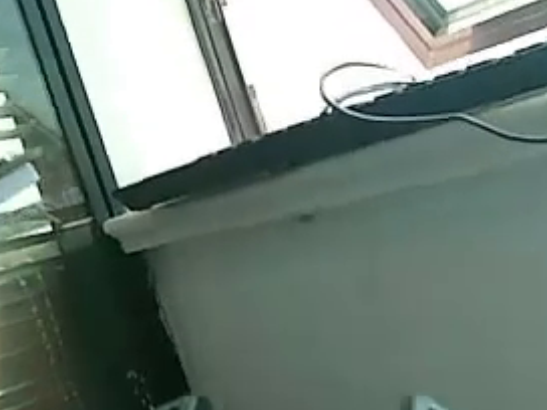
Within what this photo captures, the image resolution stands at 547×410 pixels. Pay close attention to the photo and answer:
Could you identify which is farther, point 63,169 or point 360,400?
point 63,169

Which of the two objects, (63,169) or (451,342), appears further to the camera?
(63,169)

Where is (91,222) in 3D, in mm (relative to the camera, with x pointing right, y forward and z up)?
(-159, 792, -15)

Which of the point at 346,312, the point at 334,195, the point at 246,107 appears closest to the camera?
the point at 334,195

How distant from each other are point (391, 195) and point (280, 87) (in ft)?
1.253

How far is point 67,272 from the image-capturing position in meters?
0.772

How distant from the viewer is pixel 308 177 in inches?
22.53

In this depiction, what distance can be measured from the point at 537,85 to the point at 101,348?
46.8 centimetres

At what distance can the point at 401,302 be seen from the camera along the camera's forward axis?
1.953ft

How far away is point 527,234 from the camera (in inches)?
20.04

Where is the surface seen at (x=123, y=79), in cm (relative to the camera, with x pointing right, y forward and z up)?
(-13.5, 82.8, 11.3)

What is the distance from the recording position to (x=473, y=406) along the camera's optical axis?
1.894 ft

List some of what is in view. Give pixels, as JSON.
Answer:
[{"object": "window sill", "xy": [525, 95]}]

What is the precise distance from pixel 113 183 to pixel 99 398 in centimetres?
18.7

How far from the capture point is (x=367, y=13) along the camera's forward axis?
101.2 cm

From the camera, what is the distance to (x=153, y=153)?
2.732 ft

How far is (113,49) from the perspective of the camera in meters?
0.825

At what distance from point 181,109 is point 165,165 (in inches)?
2.32
